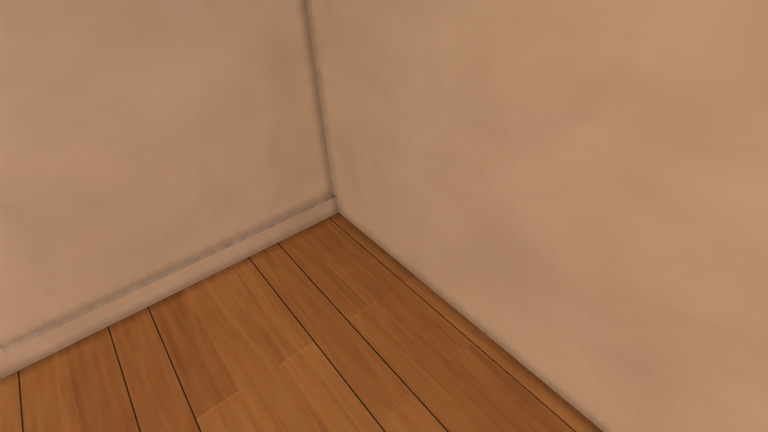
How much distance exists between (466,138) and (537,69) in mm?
261

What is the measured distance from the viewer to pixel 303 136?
156.4cm

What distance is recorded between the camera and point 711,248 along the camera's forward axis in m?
0.665

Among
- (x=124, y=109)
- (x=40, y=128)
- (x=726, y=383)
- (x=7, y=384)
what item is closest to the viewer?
(x=726, y=383)

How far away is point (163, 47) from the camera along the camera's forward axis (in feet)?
3.712

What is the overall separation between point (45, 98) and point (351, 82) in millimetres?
822

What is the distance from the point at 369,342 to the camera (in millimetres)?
1301

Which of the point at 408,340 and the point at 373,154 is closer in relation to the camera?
the point at 408,340

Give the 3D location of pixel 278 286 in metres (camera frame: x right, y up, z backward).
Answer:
(-0.397, -0.265, -1.507)

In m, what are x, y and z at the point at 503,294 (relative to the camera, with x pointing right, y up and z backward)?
(0.343, -0.225, -1.149)

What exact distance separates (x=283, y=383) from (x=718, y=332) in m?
1.064

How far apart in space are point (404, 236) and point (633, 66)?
93.4cm

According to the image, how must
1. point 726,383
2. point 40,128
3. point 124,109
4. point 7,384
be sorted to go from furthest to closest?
point 7,384 > point 124,109 > point 40,128 > point 726,383

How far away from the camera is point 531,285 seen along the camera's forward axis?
1.042 m

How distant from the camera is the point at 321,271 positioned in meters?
1.558

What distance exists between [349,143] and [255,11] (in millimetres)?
518

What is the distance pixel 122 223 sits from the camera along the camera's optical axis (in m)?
1.287

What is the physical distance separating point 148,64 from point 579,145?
1138 millimetres

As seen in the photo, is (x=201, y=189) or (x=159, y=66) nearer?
(x=159, y=66)

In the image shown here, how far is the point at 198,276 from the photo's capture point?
5.026ft

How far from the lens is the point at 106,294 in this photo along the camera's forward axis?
1.363 meters

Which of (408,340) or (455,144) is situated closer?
(455,144)

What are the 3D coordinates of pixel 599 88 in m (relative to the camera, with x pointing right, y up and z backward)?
(0.376, 0.222, -0.699)
